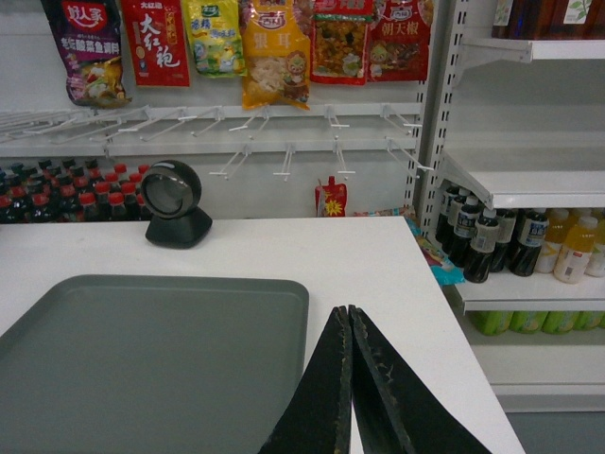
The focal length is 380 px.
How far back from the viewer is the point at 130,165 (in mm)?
1105

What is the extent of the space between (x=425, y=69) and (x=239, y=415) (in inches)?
36.27

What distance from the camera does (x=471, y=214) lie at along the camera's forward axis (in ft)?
3.318

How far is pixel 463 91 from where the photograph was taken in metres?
1.042

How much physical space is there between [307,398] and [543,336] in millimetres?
1386

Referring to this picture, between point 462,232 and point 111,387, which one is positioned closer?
point 111,387

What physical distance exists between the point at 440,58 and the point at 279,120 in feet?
1.541

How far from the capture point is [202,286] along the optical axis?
0.524 metres

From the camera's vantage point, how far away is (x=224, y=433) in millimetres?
345

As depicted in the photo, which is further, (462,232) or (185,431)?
(462,232)

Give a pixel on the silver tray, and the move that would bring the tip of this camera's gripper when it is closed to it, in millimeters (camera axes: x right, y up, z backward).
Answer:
(152, 359), offset (-185, -119, -320)

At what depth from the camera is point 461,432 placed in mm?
62

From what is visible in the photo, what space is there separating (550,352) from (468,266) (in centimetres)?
42.7

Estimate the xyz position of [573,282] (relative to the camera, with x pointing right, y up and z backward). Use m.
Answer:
(0.714, -0.132, -1.019)

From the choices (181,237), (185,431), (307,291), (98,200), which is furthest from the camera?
(98,200)

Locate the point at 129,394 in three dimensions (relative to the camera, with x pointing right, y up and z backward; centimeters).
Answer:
(-18.5, -16.5, -38.3)

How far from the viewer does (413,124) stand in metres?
1.079

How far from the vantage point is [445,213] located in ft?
3.807
